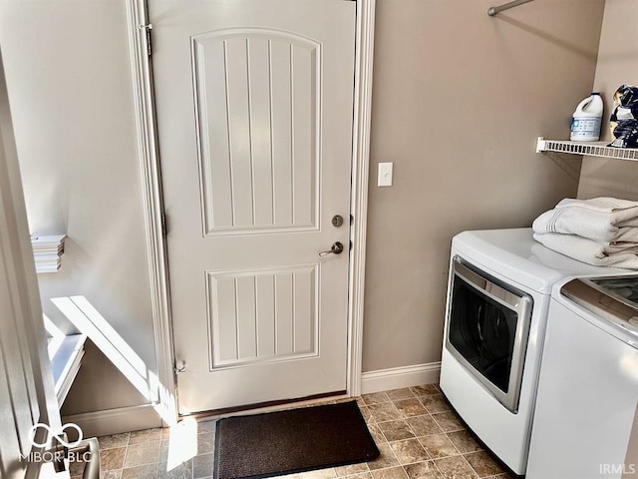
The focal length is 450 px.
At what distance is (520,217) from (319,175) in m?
1.14

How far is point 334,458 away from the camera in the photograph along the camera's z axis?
202 centimetres

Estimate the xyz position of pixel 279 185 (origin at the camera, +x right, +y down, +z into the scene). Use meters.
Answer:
(-0.18, -0.25, 2.08)

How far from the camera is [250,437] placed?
84.0 inches

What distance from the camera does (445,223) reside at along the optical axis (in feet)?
7.67

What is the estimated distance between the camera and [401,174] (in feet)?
7.25

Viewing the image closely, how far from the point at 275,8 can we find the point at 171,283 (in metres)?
1.28

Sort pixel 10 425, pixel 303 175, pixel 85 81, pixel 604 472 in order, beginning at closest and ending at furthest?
pixel 10 425 < pixel 604 472 < pixel 85 81 < pixel 303 175

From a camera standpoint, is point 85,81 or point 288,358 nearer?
point 85,81

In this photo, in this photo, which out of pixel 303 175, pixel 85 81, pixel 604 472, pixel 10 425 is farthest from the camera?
pixel 303 175

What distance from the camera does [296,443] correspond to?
2.10 m

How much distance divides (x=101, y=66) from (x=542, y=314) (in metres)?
1.91

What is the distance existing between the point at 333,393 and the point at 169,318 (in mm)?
960

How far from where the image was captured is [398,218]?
2.27 metres

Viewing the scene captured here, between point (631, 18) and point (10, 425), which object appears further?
point (631, 18)

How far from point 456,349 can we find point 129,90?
187 cm

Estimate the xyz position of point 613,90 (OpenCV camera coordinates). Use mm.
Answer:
(1457, -737, 2238)

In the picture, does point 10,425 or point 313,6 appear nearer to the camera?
point 10,425

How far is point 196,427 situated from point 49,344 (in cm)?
78

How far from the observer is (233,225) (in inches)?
81.7

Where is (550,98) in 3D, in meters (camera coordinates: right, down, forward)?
(1.18, -0.72, 2.31)

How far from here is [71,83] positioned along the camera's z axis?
1.76 meters

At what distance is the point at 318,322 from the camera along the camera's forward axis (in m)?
2.30
